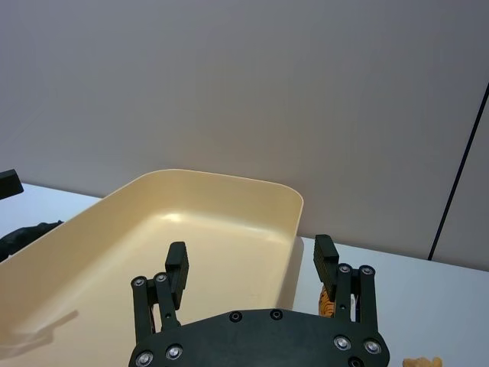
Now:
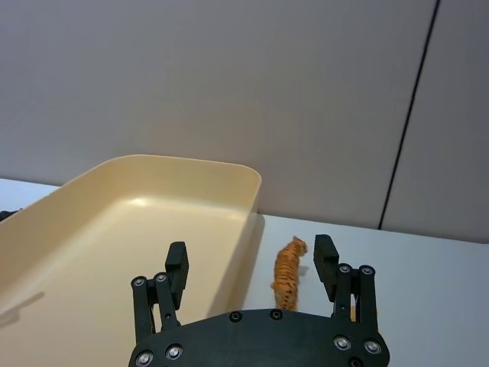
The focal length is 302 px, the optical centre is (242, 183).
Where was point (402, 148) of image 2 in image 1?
[462, 173]
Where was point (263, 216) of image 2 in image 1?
[301, 239]
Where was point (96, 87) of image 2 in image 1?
[137, 101]
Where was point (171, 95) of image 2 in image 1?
[212, 110]
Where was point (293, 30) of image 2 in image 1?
[346, 45]
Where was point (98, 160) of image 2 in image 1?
[134, 173]
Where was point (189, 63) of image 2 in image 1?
[232, 78]
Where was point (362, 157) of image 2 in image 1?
[415, 182]
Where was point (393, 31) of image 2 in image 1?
[460, 47]
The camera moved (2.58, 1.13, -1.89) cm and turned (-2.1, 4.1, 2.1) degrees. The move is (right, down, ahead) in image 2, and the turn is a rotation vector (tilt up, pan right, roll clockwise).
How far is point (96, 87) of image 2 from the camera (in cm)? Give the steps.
Same point in image 1: (137, 101)
Lens distortion: small
With the camera's turn undone = (137, 101) rotated by (2.1, -4.1, -2.1) degrees = (108, 91)
Disparity in x = 108 - 96 = 12 px
Pixels from centre = 108 - 242 = -134 px
Depth = (focal length × move right - pixels from centre × move ahead) / disparity = (302 × 2.58 - (-134) × (-1.89)) / 12 = (779.16 - 253.26) / 12 = 525.9 / 12 = 43.8 cm
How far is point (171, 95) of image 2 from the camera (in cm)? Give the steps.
Same point in image 1: (212, 110)
Lens distortion: small
With the camera's turn undone = (212, 110) rotated by (2.1, -4.1, -2.1) degrees = (187, 99)
Disparity in x = 187 - 171 = 16 px
Pixels from centre = 187 - 242 = -55 px
Depth = (focal length × move right - pixels from centre × move ahead) / disparity = (302 × 2.58 - (-55) × (-1.89)) / 16 = (779.16 - 103.95) / 16 = 675.21 / 16 = 42.2 cm
